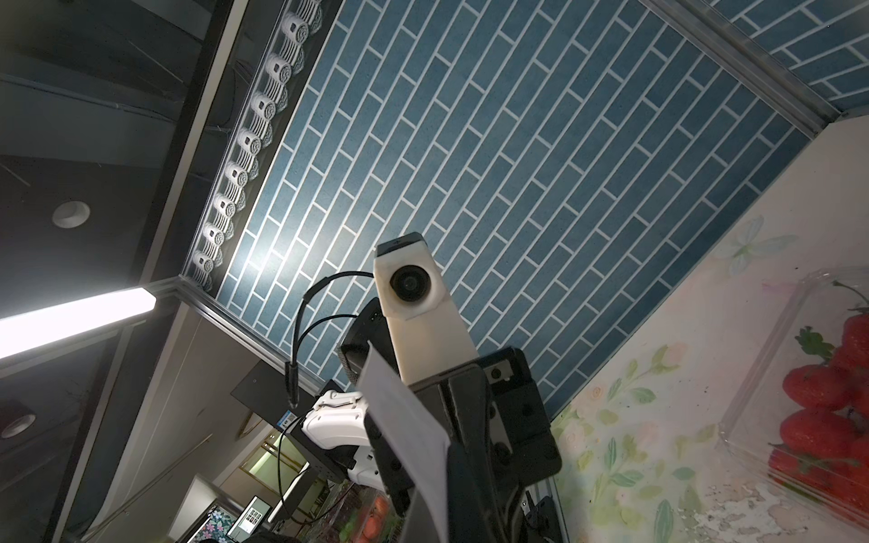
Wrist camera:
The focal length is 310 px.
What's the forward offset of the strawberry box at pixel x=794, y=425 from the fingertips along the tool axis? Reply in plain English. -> About 12.0cm, forward only.
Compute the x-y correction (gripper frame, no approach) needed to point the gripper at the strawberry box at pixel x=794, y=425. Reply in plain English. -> In the gripper frame, pointing the fingers straight at the strawberry box at pixel x=794, y=425 calls for a shift of 30.1cm to the right and 12.9cm down.
